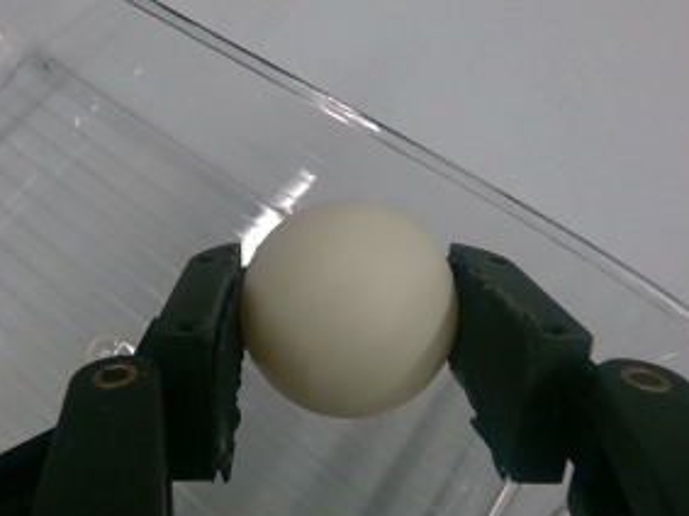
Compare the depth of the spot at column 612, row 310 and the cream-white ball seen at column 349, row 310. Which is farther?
the spot at column 612, row 310

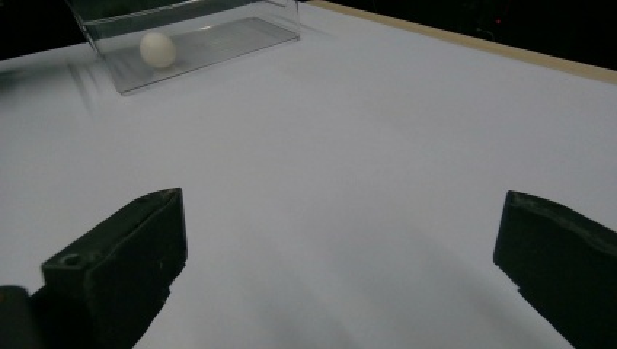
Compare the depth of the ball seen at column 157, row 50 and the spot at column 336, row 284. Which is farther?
the ball seen at column 157, row 50

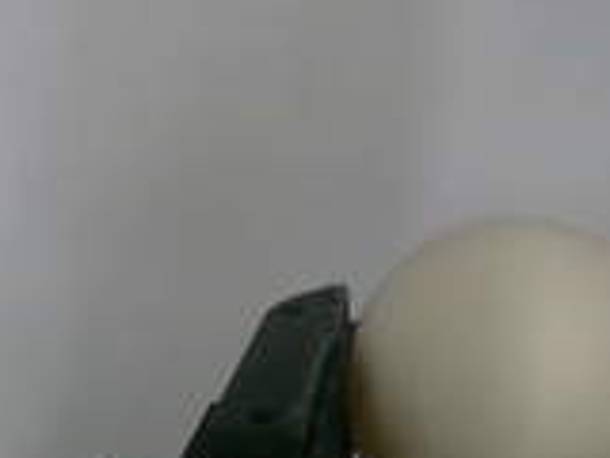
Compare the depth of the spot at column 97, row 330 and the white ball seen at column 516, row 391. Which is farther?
the spot at column 97, row 330

